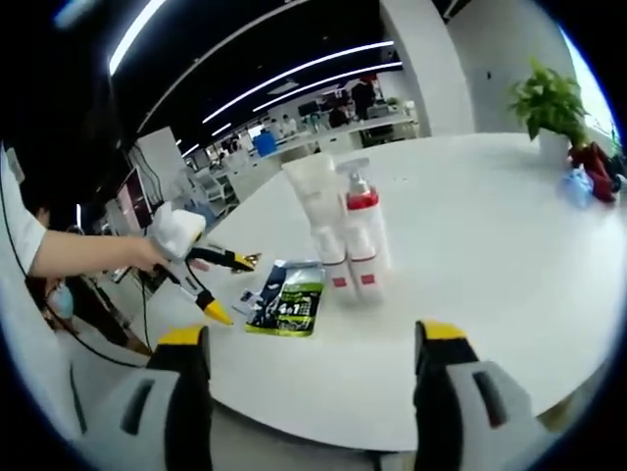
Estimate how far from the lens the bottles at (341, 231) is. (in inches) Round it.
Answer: 8 inches
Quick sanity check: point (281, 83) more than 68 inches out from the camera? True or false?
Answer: true
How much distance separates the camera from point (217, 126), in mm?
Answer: 4739 millimeters
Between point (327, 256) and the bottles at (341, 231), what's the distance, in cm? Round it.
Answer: 3 centimeters
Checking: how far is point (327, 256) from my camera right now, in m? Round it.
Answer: 0.22 meters
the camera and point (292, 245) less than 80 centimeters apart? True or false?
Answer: true
